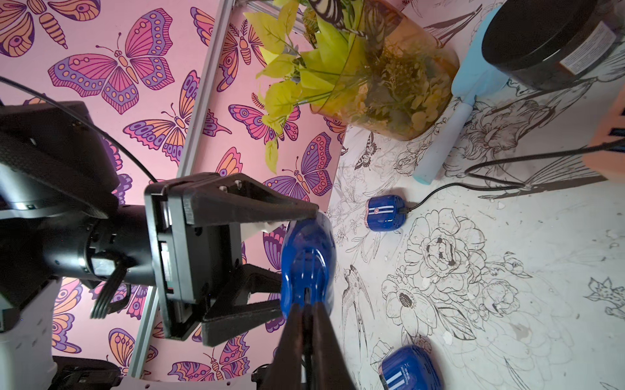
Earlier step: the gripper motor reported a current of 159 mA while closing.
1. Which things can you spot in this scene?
I can see a black gripper, several glossy blue objects, a dark cable, yellow-green leaves in an amber container, a light blue utensil and a dark round container.
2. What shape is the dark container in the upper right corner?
Round, like a short cylinder
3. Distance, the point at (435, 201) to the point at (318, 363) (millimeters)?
288 millimetres
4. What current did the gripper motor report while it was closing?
The gripper motor reported 159 mA while closing.
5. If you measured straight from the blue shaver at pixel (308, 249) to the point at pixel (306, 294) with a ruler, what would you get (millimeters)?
Just about 21 millimetres.
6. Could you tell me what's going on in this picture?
A black robotic gripper holds a glossy blue object above a white surface with floral line drawings, beside a pink wall covered in butterflies.
